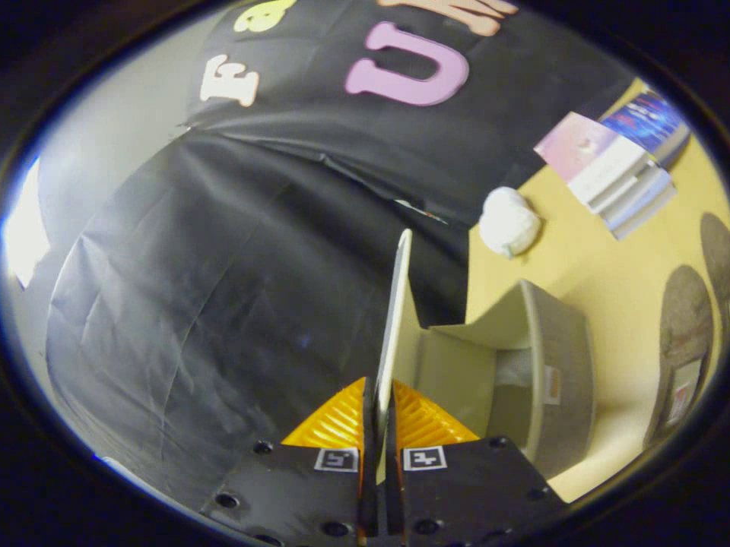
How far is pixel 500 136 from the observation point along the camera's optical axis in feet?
1.768

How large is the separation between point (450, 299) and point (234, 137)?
3.597 feet

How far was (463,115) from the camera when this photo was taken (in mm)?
529

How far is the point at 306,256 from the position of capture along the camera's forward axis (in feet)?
2.129

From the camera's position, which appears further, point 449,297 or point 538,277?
point 449,297

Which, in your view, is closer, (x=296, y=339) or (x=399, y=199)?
(x=296, y=339)

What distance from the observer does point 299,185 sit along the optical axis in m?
0.774

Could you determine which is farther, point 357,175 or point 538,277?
point 357,175

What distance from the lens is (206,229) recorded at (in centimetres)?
61.8

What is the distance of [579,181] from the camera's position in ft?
0.785

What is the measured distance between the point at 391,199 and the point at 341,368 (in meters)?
0.647

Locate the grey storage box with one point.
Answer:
(557, 365)

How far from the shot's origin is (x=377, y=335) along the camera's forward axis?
612 millimetres

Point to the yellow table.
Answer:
(618,282)

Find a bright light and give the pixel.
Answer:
(25,228)

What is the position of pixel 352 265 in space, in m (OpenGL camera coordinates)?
(-0.034, 0.025, -0.669)

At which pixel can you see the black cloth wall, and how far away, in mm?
(230, 289), 566 mm

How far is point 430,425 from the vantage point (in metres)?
0.080

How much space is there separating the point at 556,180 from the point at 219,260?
0.863 meters

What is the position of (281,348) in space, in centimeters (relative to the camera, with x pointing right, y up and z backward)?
(-19.9, -19.9, -54.2)

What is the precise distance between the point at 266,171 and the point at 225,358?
0.692 meters
